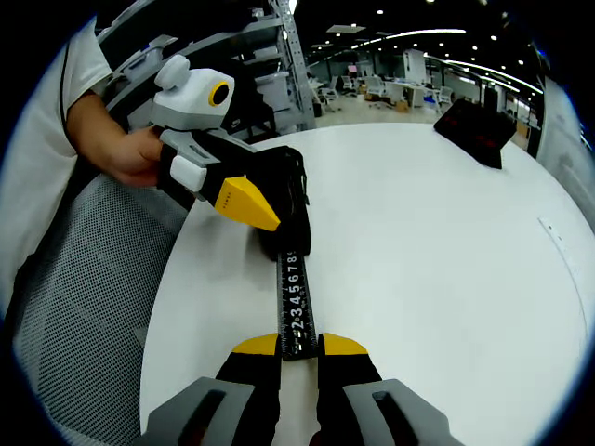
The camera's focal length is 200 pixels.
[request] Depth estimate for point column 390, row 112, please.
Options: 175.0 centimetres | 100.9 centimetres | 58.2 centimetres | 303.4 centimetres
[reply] 303.4 centimetres
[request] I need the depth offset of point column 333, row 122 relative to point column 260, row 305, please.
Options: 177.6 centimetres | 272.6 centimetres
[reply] 272.6 centimetres
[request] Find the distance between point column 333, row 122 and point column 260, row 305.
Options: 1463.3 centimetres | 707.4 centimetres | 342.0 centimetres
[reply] 342.0 centimetres
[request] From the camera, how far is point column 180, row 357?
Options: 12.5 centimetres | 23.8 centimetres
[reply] 12.5 centimetres
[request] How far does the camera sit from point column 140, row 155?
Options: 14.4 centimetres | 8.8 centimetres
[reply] 14.4 centimetres
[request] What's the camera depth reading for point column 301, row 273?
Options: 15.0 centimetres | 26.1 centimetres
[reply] 15.0 centimetres
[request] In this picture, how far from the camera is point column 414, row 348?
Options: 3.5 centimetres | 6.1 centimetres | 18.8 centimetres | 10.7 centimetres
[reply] 10.7 centimetres
